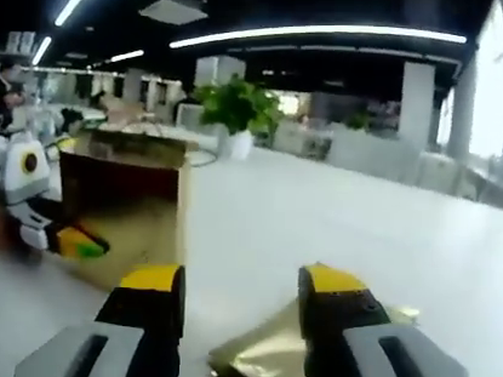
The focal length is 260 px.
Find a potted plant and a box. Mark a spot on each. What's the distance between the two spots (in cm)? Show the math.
Potted plant: pixel (238, 106), depth: about 93.7 cm
Box: pixel (125, 181), depth: about 19.6 cm
Difference across the image: about 21.4 cm
Depth difference = 93.7 - 19.6 = 74.1 cm
Total distance = sqrt(difference across the image^2 + depth difference^2) = sqrt(21.4^2 + 74.1^2) = 77.1 cm
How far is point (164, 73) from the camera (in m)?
5.538
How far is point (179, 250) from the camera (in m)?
0.217
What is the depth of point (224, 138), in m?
1.035
